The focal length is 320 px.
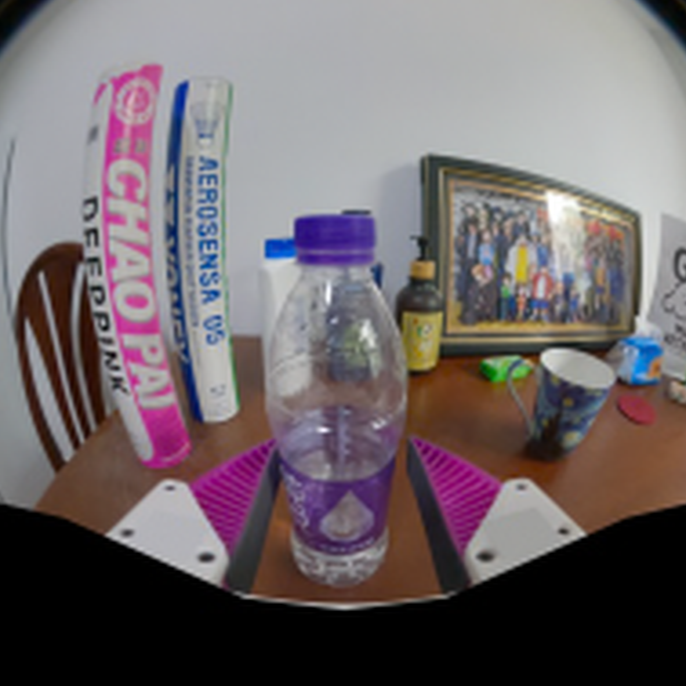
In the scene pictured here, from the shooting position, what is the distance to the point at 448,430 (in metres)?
0.350

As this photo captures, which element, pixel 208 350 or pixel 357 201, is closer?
pixel 208 350

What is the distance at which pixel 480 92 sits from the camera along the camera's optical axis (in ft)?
1.417

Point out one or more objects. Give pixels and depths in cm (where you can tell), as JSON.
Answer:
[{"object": "small dark jar", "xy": [422, 317], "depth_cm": 43.2}, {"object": "purple cap", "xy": [335, 241]}, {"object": "water bottle", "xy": [335, 408]}, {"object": "table", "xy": [611, 462]}, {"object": "dark cup", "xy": [575, 393], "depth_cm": 23.1}]

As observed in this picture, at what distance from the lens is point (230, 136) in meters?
0.470

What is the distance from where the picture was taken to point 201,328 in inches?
11.85

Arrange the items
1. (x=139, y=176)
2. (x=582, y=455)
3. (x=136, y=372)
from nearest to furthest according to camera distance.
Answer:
(x=139, y=176), (x=136, y=372), (x=582, y=455)

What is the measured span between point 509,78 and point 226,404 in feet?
2.620

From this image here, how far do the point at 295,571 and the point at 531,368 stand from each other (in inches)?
18.81

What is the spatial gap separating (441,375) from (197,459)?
14.28 inches

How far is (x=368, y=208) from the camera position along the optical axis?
1.729ft

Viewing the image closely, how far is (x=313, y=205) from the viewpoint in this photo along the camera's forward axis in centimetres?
52.4

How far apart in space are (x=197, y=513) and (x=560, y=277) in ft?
2.169

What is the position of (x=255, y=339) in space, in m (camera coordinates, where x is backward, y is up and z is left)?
(-0.598, 0.006, 0.168)

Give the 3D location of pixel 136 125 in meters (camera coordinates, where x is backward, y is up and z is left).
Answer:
(-0.159, 0.165, 0.164)

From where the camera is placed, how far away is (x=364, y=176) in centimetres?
50.6

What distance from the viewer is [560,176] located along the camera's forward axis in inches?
19.21

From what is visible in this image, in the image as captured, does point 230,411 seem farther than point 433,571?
Yes
